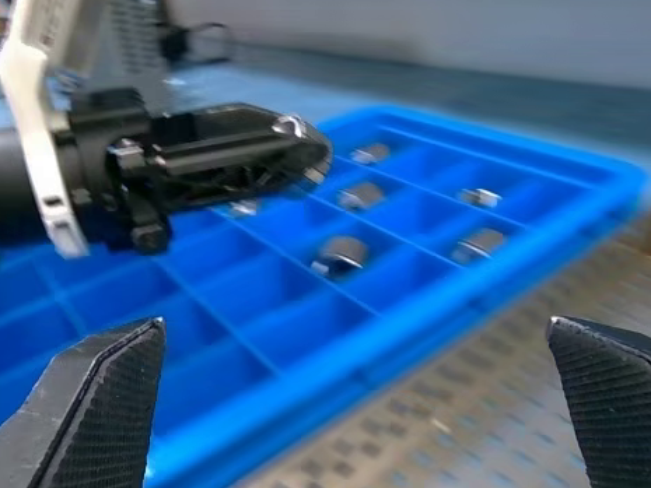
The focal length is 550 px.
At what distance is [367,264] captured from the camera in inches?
12.39

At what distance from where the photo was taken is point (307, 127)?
25.0 centimetres

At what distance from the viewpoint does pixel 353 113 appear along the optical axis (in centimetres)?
46.7

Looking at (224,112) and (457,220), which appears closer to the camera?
(224,112)

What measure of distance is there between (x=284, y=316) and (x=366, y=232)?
8.9 centimetres

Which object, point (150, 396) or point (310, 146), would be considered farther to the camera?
point (310, 146)

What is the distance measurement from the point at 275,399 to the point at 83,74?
6.11 inches

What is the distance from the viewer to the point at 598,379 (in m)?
0.088

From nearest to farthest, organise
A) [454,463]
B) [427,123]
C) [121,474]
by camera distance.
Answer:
1. [121,474]
2. [454,463]
3. [427,123]

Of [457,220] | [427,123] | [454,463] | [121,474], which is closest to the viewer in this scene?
[121,474]

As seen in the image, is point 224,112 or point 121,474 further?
point 224,112

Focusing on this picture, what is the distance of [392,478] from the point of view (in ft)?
0.729

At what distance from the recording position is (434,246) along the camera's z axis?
313 millimetres

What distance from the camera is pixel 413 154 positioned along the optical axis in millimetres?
427

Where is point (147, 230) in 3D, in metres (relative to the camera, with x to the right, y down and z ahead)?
(-0.076, -0.006, 0.234)

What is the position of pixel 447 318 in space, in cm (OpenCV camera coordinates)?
(5.2, 3.2, 23.7)

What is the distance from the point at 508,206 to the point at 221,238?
17.8 centimetres

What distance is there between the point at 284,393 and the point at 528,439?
0.371 feet

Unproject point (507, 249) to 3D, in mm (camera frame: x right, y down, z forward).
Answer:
(84, 3, 261)

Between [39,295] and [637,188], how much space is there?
34.7cm

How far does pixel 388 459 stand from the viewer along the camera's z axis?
0.755 ft

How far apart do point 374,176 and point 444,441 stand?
0.211 m

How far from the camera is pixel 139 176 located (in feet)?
0.731
